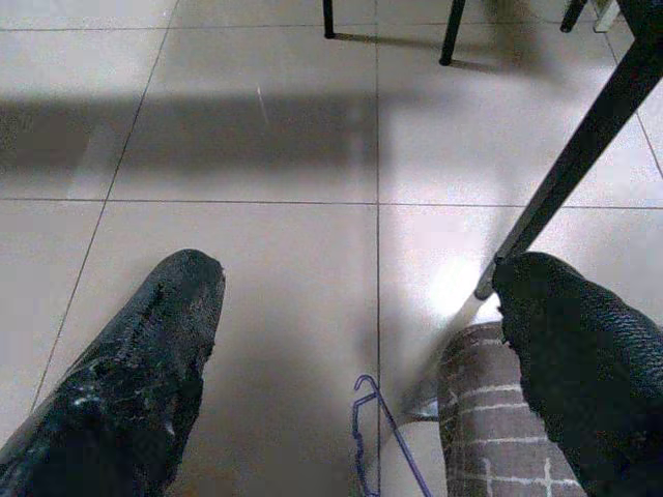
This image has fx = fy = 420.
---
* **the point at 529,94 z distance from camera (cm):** 86.3
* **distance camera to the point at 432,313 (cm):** 68.7
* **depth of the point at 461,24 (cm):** 98.4
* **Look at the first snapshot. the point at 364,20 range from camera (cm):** 100.1
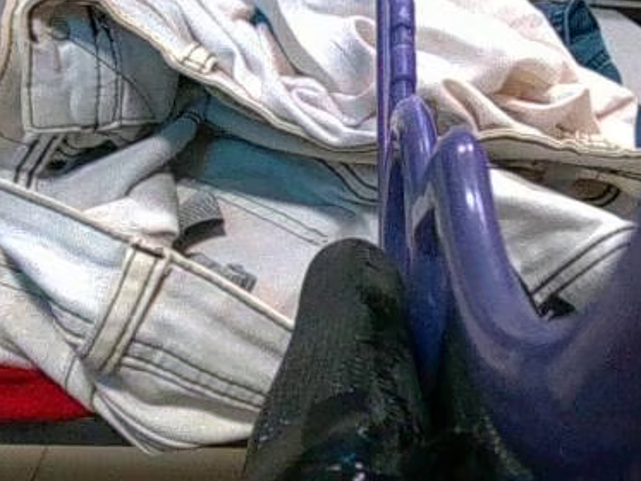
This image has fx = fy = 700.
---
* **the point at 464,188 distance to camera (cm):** 7.1
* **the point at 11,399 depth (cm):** 24.2
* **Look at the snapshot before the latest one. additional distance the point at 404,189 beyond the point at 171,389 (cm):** 72.6
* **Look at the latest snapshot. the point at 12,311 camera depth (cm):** 24.3
